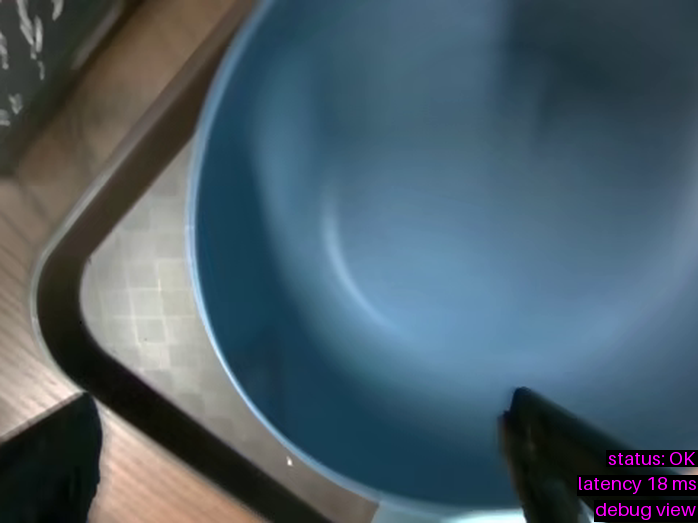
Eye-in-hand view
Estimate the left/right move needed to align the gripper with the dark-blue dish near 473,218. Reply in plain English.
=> I'd say 3 inches to the right.
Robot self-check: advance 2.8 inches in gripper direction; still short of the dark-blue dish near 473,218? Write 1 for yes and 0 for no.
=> 1
